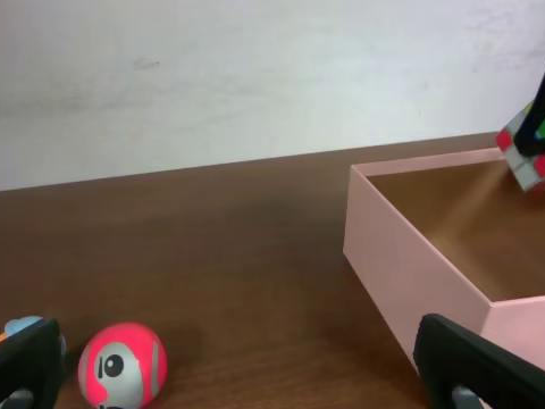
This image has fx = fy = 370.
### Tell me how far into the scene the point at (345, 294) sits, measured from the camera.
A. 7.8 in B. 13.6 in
B

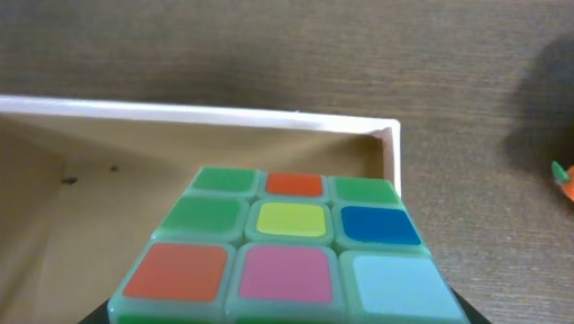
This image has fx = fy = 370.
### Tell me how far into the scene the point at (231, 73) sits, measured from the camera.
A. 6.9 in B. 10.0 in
B

